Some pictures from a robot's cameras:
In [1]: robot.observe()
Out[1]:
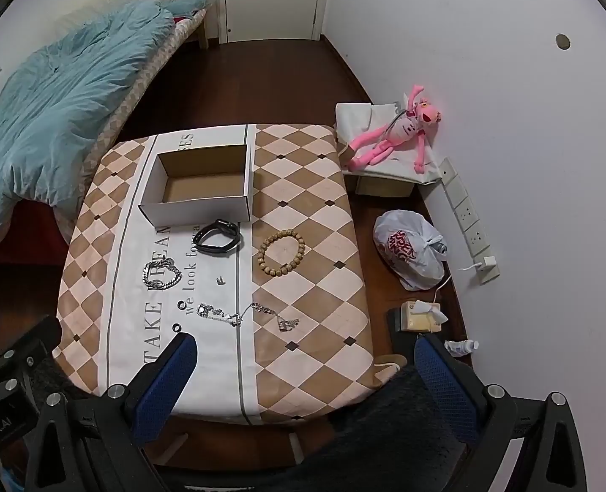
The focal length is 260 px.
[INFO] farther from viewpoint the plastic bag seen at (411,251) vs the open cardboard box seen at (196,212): plastic bag
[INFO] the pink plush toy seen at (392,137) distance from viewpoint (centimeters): 88.5
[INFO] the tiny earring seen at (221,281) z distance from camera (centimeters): 38.2
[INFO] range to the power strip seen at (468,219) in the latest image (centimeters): 71.8
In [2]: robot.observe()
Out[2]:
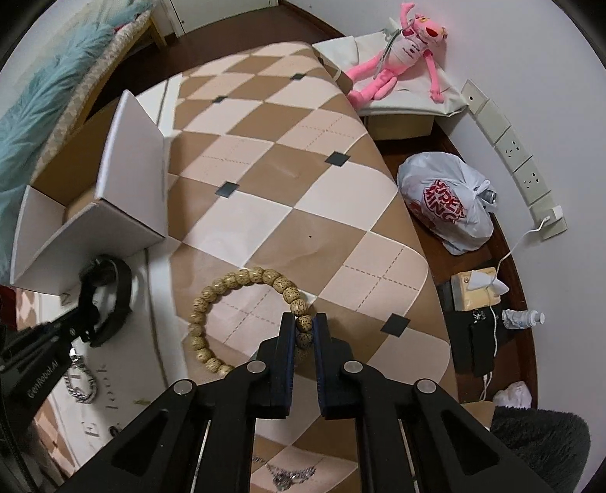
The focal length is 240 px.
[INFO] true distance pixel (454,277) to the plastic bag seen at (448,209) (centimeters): 18.6
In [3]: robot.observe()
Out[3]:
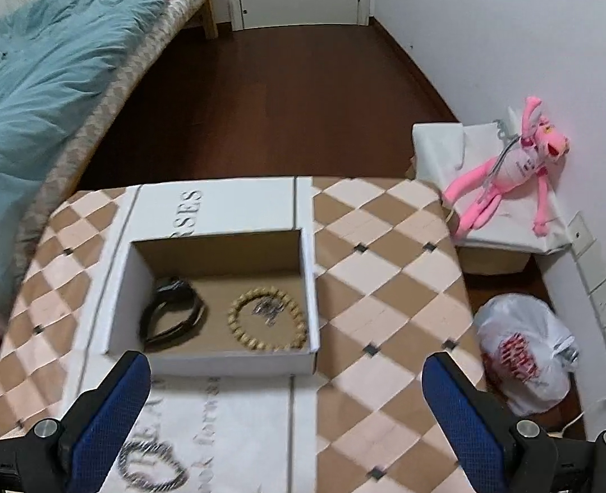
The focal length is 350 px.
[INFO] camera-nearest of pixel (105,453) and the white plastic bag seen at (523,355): pixel (105,453)
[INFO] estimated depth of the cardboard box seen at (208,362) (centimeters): 26.1
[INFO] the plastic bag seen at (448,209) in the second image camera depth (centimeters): 43.6
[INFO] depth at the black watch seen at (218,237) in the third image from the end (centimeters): 41.8
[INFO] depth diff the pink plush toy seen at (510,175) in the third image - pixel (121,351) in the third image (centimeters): 45.8
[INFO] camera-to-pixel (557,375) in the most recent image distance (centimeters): 55.6
